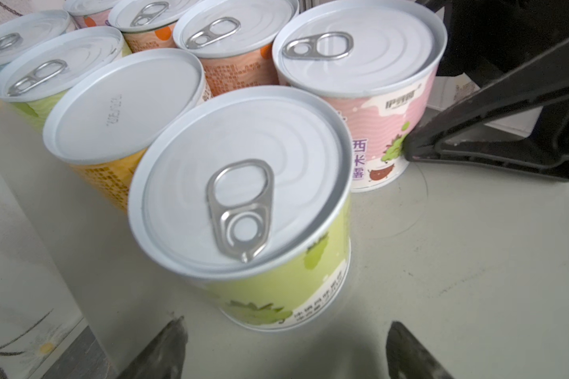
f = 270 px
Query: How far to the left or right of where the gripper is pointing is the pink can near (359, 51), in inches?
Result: right 1.4
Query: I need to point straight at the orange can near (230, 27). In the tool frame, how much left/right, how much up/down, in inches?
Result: left 1.2, up 3.6
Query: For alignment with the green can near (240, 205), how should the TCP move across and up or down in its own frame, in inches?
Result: left 0.5, up 1.8
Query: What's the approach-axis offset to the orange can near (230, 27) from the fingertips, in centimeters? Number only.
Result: 11.2
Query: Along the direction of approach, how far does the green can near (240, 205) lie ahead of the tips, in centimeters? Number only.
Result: 0.6
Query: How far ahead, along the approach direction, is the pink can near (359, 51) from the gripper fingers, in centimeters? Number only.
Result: 6.7
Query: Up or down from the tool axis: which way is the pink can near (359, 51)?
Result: up
